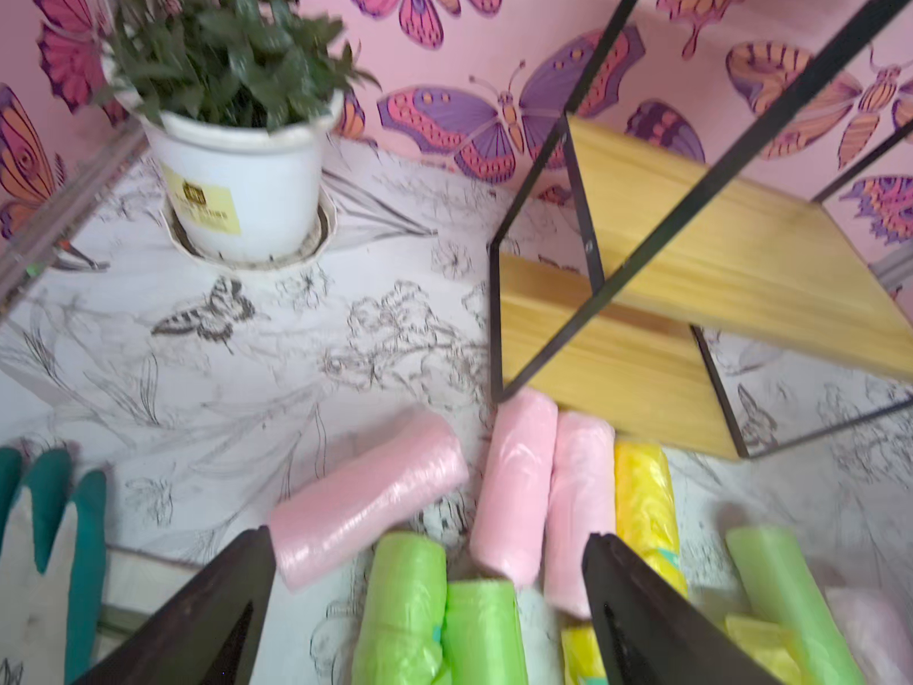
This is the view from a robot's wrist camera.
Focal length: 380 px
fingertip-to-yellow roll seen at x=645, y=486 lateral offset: 0.176 m to the right
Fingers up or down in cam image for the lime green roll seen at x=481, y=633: Down
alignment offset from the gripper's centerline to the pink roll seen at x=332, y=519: 0.062 m to the left, 0.118 m down
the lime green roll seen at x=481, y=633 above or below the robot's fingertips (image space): Below
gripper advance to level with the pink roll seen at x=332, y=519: 0.105 m
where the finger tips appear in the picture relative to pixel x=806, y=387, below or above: Below
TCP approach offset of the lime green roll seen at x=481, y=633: 0.067 m
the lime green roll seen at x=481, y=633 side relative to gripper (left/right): Right
